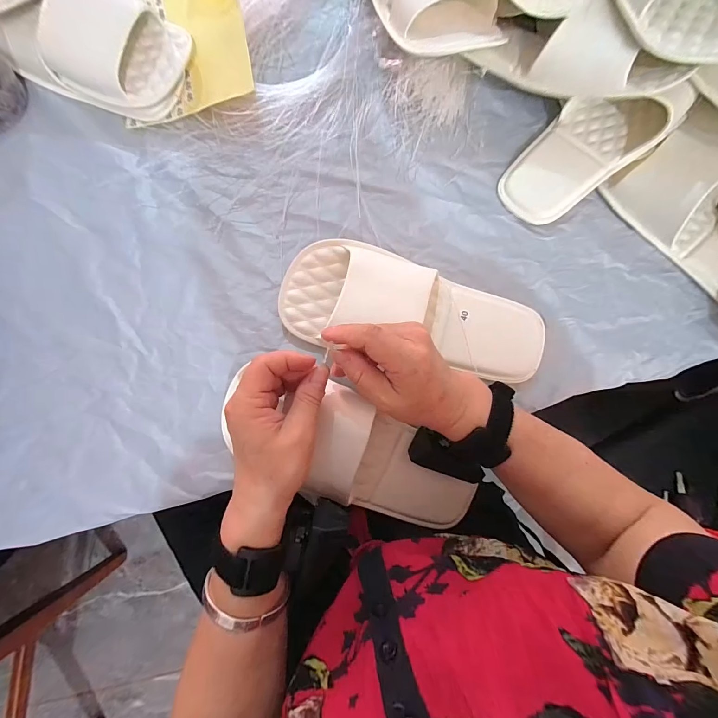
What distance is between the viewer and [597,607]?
0.559ft

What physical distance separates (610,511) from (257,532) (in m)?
0.259

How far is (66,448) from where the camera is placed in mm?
326

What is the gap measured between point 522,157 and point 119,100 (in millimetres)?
447

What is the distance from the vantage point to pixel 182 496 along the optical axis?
0.330 m

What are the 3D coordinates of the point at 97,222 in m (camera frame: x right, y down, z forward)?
(-0.285, -0.148, 0.366)

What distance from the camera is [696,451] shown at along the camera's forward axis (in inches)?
22.85

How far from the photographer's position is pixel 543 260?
38.0 centimetres

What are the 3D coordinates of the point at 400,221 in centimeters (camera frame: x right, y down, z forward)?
(4.7, -15.4, 37.9)

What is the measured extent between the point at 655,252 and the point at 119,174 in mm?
611

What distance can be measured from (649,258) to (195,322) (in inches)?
20.08

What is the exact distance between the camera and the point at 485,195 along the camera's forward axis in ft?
1.282

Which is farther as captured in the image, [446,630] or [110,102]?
[110,102]

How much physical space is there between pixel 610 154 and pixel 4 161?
67.0 cm

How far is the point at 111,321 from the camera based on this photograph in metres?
0.348

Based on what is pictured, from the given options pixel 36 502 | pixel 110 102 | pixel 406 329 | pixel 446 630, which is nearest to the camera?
pixel 446 630

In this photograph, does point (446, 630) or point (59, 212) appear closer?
point (446, 630)

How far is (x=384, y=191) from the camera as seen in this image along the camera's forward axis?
1.254ft

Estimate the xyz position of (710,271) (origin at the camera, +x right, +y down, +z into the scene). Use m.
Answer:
(0.400, -0.100, 0.383)

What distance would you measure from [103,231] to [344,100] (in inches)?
12.01

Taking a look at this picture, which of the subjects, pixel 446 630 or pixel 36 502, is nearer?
pixel 446 630

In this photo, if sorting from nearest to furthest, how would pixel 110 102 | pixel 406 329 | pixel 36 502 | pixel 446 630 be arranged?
pixel 446 630
pixel 406 329
pixel 36 502
pixel 110 102

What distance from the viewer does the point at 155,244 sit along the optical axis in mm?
363
